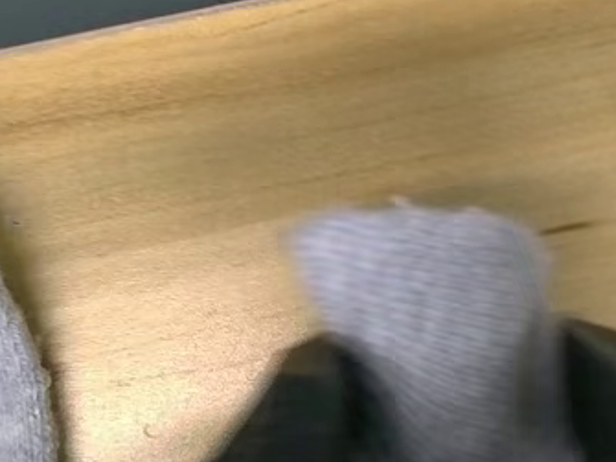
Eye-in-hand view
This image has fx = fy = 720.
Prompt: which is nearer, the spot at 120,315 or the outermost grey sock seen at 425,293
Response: The outermost grey sock seen at 425,293.

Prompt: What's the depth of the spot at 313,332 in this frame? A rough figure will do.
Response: 112 millimeters.

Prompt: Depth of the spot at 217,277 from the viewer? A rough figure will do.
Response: 114 millimeters.

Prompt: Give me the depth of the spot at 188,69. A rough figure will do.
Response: 117 millimeters.

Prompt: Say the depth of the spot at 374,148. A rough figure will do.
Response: 113 millimeters.

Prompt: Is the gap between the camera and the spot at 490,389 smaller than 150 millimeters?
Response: Yes.

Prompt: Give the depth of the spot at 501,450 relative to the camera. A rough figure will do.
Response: 82 millimeters.

